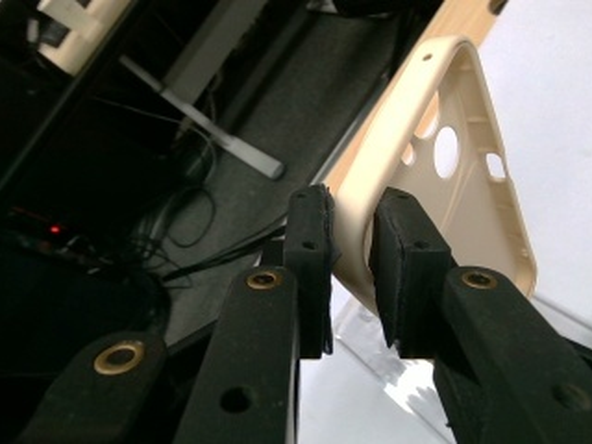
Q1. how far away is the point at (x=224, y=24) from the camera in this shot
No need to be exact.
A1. around 1.5 m

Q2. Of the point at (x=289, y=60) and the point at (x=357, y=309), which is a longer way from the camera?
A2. the point at (x=289, y=60)

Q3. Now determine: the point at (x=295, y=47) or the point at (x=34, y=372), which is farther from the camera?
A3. the point at (x=295, y=47)

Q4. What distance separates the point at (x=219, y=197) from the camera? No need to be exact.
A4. around 1.7 m

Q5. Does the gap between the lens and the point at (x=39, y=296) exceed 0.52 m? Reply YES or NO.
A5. YES

